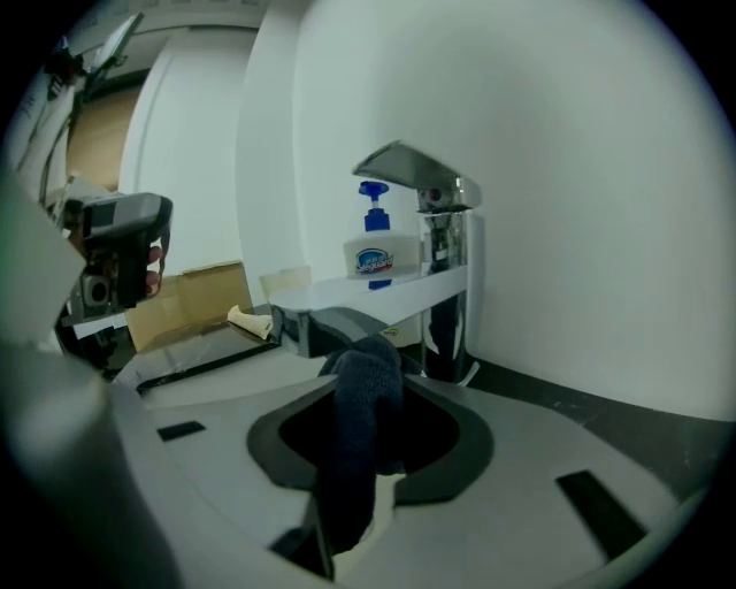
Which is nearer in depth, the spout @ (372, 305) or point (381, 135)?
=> the spout @ (372, 305)
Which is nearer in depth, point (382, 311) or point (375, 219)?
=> point (382, 311)
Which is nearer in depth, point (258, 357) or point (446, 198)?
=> point (446, 198)
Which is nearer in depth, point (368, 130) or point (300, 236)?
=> point (368, 130)
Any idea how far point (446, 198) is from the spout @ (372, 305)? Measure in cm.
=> approximately 9.3cm
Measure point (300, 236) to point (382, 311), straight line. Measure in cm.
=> approximately 59.3cm
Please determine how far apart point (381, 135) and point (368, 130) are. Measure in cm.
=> approximately 3.8cm
